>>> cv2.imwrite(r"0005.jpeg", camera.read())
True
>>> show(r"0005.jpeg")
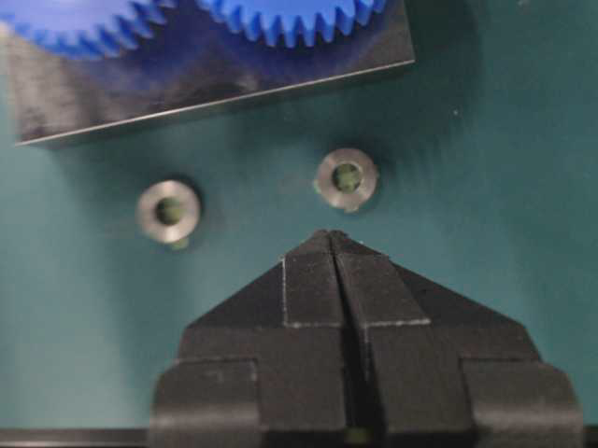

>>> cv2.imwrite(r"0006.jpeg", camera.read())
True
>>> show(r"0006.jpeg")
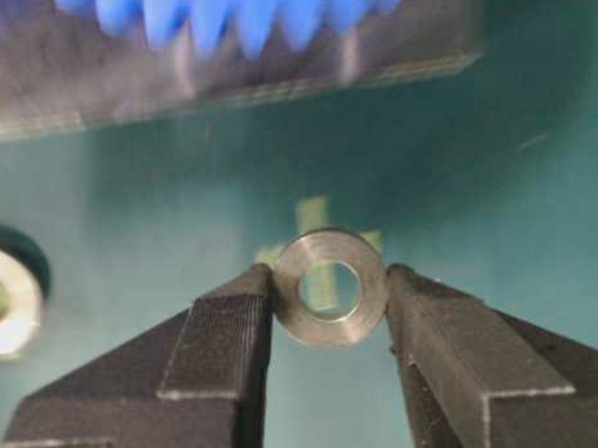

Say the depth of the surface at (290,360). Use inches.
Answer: about 8.0 inches
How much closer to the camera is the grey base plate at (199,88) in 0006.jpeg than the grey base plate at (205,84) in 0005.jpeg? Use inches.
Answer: 2.4 inches
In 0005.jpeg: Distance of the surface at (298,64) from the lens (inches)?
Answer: about 8.8 inches
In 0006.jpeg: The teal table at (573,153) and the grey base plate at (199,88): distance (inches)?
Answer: about 3.4 inches
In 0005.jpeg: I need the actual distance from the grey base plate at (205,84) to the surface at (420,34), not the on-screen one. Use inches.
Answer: about 3.5 inches
